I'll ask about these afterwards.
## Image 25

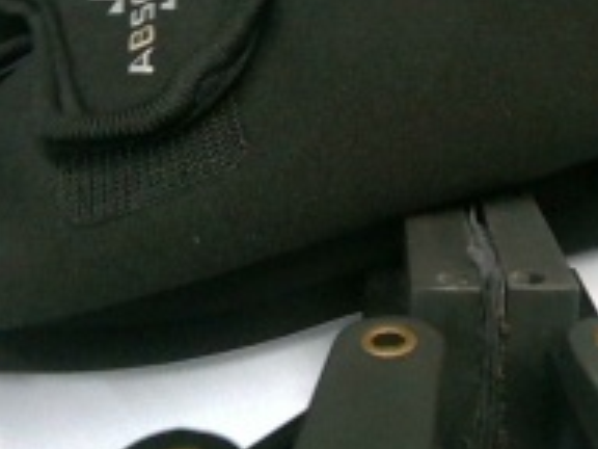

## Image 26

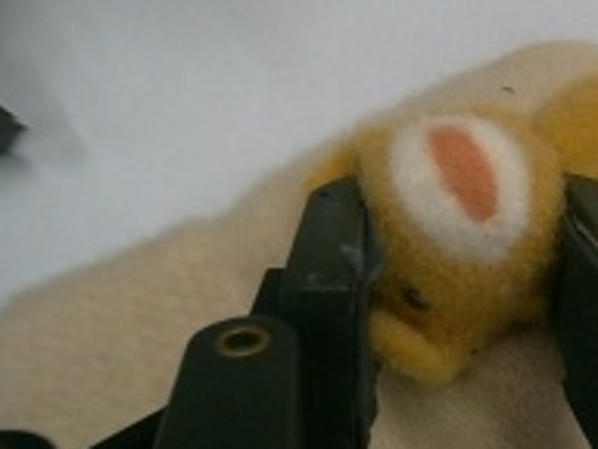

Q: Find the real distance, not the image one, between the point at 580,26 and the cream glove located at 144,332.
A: 15.5 centimeters
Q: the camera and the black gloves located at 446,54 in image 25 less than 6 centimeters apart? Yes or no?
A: no
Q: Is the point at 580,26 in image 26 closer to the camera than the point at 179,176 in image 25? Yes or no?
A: no
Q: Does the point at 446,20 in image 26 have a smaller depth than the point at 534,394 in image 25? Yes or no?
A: no
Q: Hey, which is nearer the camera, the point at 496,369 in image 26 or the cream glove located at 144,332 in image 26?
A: the point at 496,369 in image 26
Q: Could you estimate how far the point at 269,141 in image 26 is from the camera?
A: 19.6 centimeters
